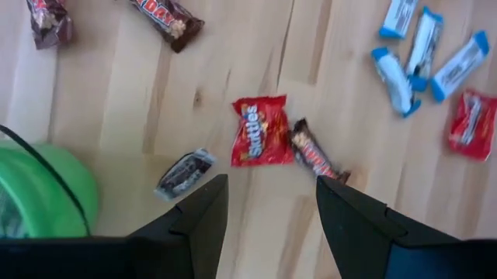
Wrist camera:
From the camera's view, if a tape measure were pulled out from the small dark wrapped bar at column 185, row 172 to reach the gripper, which way would it extend, left or right?
Right.
Tap the brown bar at column 315, row 155 on its right side, camera view. Does the brown bar at column 315, row 155 end up farther or closer, relative to the small dark wrapped bar at column 185, row 172?
Closer.
Say someone nudges the green bucket at column 39, row 193 straight away from the middle of the picture. Would it slide left or right?
Left.
If the green bucket at column 39, row 193 were pushed sideways toward the image's middle, would it go left or right?
Right.
